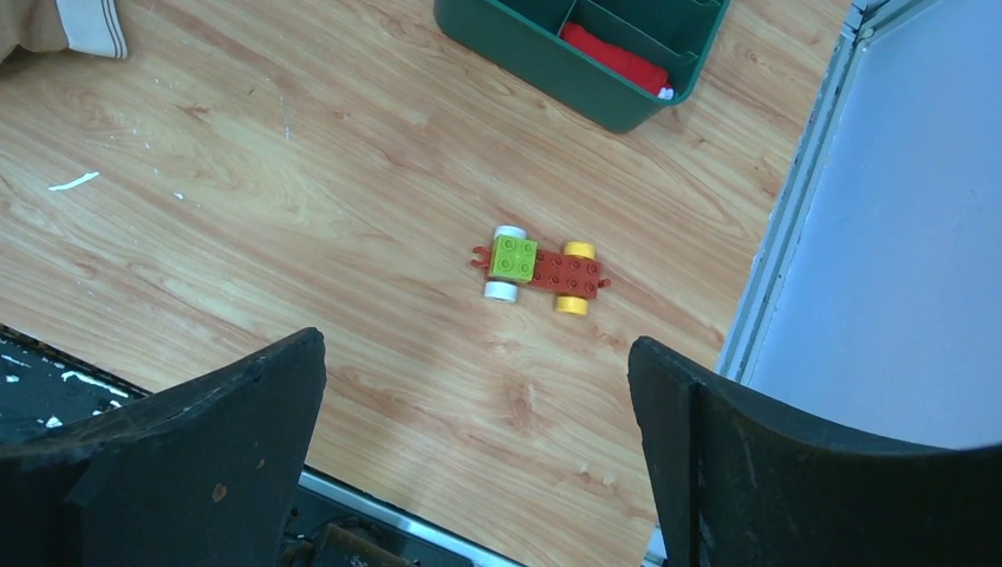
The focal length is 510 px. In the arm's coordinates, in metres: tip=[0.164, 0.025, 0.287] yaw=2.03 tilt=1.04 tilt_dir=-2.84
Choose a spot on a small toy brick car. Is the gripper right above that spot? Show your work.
Small toy brick car: at (539, 271)
Spot straight below the gripper: (407, 351)
Offset right in the picture ≈ 0.104 m
Offset up in the picture ≈ 0.064 m
Picture right, in the arm's axes = (cos(yaw), sin(yaw)) = (cos(2.03), sin(2.03)) = (-0.443, 0.896)
Picture up, in the arm's axes = (-sin(yaw), cos(yaw)) = (-0.896, -0.443)
Move = offset right × picture right + offset up × picture up = 0.104 × (-0.443, 0.896) + 0.064 × (-0.896, -0.443) = (-0.103, 0.065) m
Goal = tip + move = (0.164, 0.025) + (-0.103, 0.065) = (0.061, 0.090) m
Distance to move = √((-0.103)² + 0.065²) = 0.122 m
Lined up (within 0.02 m)? 0.122 ≥ 0.02, so no
